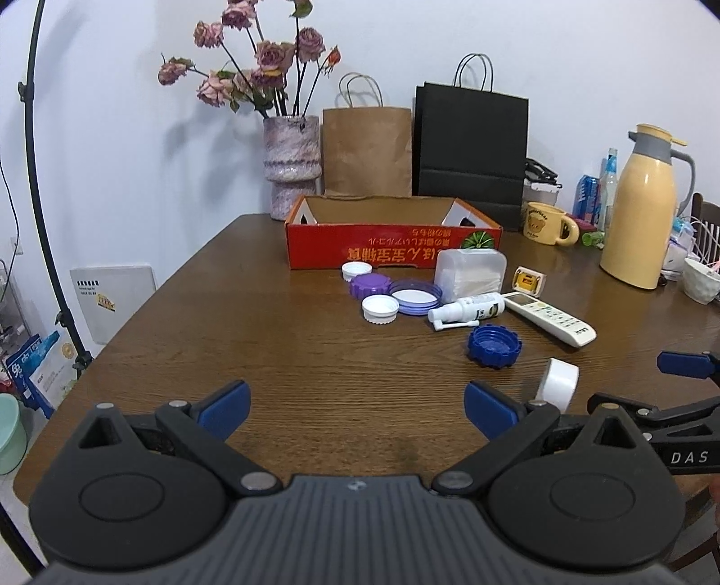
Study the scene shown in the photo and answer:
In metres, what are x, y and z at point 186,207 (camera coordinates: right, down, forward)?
(-0.486, -0.262, 0.836)

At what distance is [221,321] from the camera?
37.1 centimetres

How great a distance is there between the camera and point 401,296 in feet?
1.383

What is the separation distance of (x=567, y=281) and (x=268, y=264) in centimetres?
49.9

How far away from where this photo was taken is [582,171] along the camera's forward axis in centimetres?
76.9

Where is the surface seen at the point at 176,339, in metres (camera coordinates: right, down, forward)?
(-0.202, 0.044, 0.333)

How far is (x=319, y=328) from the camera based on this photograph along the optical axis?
36.1cm

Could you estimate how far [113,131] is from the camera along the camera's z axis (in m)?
0.706

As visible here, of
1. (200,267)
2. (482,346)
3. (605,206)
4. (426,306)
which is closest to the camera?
(482,346)

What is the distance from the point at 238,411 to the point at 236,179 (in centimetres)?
81.8

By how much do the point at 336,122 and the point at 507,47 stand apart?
0.503m

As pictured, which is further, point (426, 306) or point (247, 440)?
point (426, 306)

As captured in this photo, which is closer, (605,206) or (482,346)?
(482,346)

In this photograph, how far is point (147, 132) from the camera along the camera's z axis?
72.2 cm

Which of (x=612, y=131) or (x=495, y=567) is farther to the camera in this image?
(x=612, y=131)

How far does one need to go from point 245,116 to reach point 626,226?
2.927 ft

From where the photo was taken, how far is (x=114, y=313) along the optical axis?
38.89 inches

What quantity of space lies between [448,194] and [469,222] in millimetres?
144

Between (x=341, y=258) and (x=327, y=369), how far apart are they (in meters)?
0.229

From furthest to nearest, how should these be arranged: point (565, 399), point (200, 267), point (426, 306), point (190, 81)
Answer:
point (190, 81) > point (200, 267) > point (426, 306) > point (565, 399)

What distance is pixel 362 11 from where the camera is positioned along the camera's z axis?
1.944 feet

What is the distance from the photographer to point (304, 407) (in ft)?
0.855

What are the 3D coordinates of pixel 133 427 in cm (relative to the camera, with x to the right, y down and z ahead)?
(-6.5, 3.7, 7.6)
